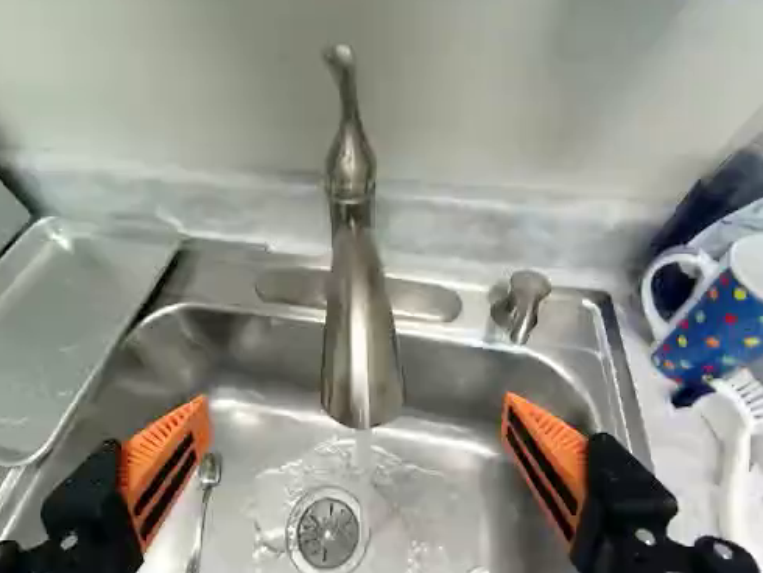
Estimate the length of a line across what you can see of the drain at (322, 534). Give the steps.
True size ≈ 10.4 cm
Edges: (288, 534), (365, 534)
Apparent size = 365 − 288 = 77 px
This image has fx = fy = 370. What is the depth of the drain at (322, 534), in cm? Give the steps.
Depth = focal length × true size / apparent size = 370 × 10.4 / 77 = 50.0 cm
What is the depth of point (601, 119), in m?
0.34
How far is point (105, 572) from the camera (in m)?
0.10
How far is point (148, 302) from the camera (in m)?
0.47
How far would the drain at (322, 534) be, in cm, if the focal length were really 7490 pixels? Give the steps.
Depth = focal length × true size / apparent size = 7490 × 10.4 / 77 = 1011.6 cm
